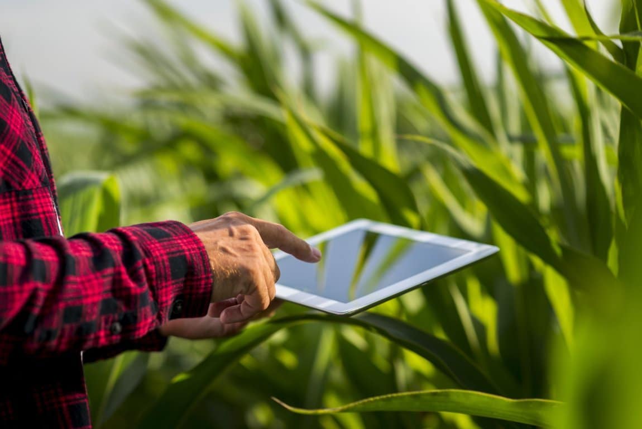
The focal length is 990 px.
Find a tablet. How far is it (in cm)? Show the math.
Pixel: (370, 265)
Edges: (276, 284), (497, 248)
Apparent size = sqrt((497 - 276)**2 + (284 - 248)**2) = 224 px
Physical size ~ 22.5 cm
Distance from the camera = focal length * physical size / apparent size = 990 * 22.5 / 224 = 99.4 cm
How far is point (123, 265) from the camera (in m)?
0.79
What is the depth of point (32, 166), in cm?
84.0
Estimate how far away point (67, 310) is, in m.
0.76
